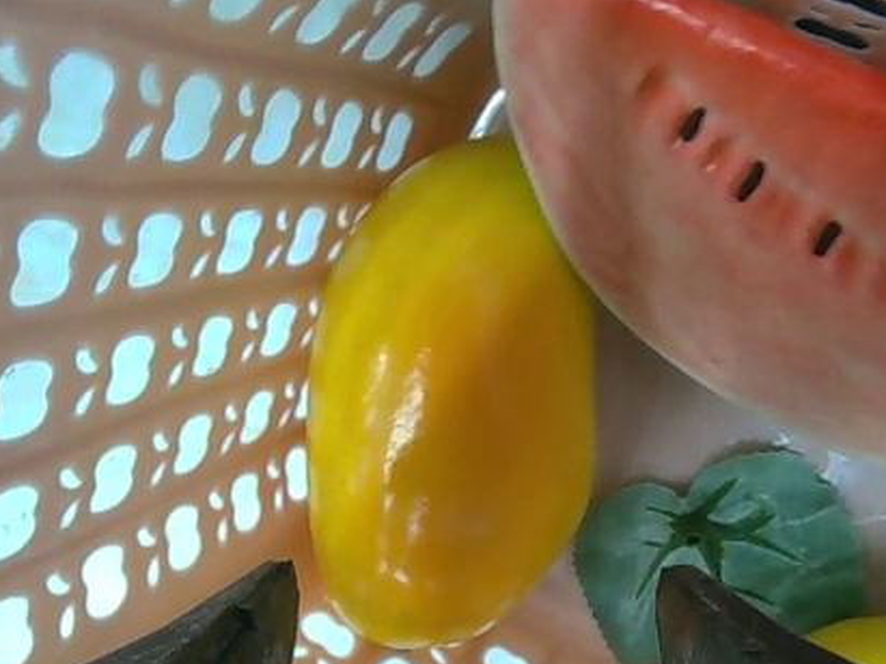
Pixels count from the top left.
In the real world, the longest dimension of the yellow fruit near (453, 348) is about 10.9 centimetres.
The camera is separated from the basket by 11.6 centimetres.
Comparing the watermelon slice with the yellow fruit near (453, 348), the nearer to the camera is the watermelon slice.
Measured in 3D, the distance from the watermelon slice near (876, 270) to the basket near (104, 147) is 11.7 centimetres.
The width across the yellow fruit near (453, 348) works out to 6.2 centimetres.
